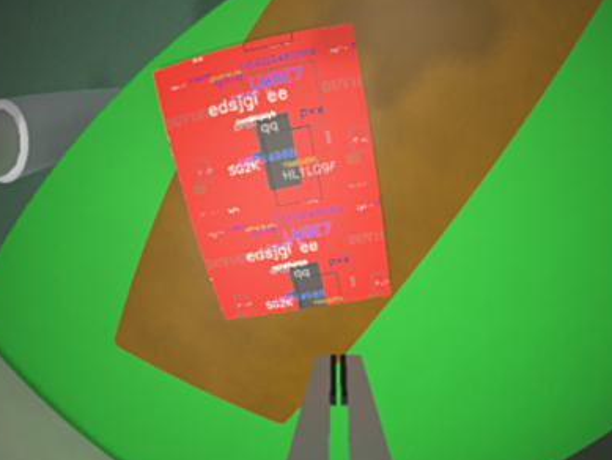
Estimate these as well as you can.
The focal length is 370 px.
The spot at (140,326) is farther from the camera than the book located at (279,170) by 78 mm.
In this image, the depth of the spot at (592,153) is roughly 289 mm.
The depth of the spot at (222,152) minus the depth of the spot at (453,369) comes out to -89 mm.
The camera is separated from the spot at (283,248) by 327 mm.
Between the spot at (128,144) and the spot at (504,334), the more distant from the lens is the spot at (504,334).
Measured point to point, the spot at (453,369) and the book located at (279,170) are 302 mm apart.
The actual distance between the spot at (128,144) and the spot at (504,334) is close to 446 mm.
